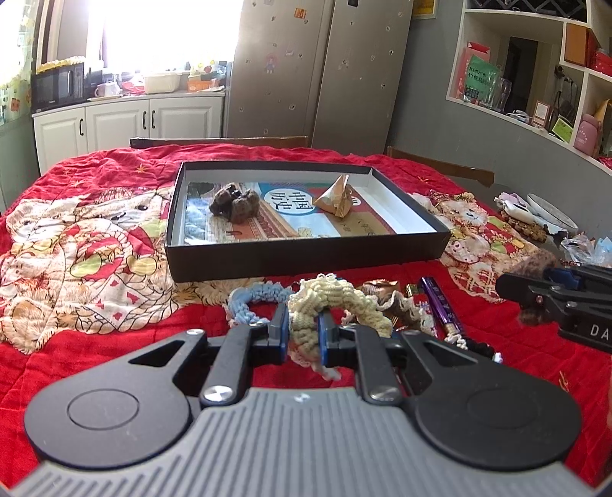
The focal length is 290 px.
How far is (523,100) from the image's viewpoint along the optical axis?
160.9 cm

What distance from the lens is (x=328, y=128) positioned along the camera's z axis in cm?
144.5

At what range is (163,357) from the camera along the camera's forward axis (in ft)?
0.245

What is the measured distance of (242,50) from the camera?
1095 mm

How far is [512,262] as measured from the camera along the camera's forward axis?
0.372 metres

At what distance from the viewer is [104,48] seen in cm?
135.1

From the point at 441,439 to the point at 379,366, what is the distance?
0.032m

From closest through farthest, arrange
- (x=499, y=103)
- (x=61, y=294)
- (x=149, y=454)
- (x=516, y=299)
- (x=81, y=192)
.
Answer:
(x=149, y=454), (x=516, y=299), (x=61, y=294), (x=81, y=192), (x=499, y=103)

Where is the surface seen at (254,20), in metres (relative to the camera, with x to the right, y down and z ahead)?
(-0.228, -1.040, 1.019)

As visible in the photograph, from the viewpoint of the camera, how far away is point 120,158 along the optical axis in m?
0.463

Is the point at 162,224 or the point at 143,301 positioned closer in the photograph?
the point at 143,301

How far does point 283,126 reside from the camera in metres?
1.380

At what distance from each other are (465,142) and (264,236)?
48.23 inches

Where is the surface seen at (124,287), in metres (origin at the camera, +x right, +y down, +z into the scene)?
(-0.162, 0.040, 0.221)

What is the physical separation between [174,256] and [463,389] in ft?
0.755

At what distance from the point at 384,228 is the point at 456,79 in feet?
4.073

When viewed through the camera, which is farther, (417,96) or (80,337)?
(417,96)

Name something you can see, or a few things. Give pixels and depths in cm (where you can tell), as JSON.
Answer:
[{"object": "blue scrunchie", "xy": [252, 296], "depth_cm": 23.5}, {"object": "brown lace-edged scrunchie", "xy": [402, 306]}, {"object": "tan pyramid packet", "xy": [337, 197], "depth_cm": 36.9}, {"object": "black shallow box", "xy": [306, 260], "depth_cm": 27.6}, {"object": "purple stick", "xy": [439, 301], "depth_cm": 26.3}, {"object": "cream crocheted scrunchie", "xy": [337, 300], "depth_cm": 15.2}]
